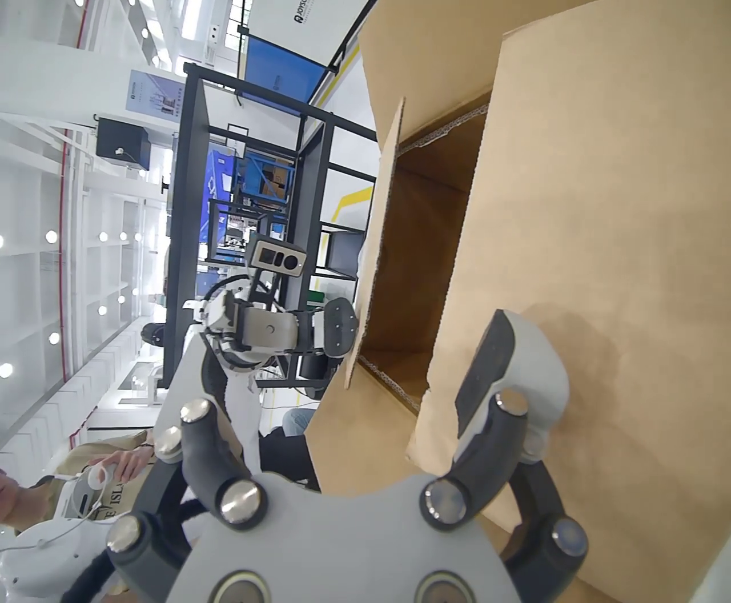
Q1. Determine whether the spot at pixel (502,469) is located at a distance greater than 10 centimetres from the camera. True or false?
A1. false

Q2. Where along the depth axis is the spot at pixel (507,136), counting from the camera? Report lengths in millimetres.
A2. 152 millimetres.

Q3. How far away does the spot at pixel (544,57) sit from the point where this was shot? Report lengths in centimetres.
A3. Estimated at 12.8 centimetres.

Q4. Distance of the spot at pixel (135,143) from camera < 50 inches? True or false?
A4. false

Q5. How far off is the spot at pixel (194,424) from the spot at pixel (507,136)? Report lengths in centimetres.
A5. Close to 19.9 centimetres.

